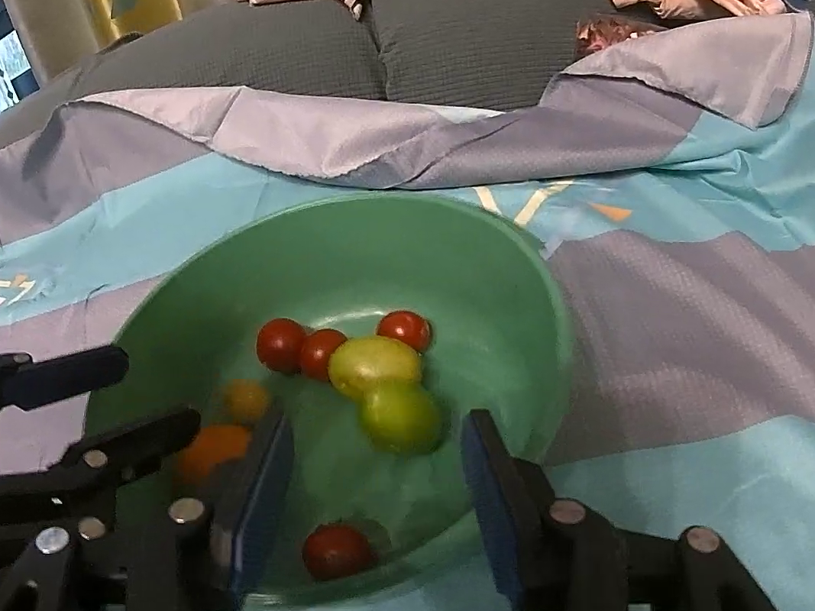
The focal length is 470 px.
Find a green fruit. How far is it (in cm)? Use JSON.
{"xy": [364, 360], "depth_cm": 22.5}
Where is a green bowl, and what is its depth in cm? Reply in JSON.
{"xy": [339, 261], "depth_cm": 26.3}
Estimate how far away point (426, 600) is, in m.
0.16
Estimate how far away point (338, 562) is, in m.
0.16
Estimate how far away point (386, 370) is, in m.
0.22
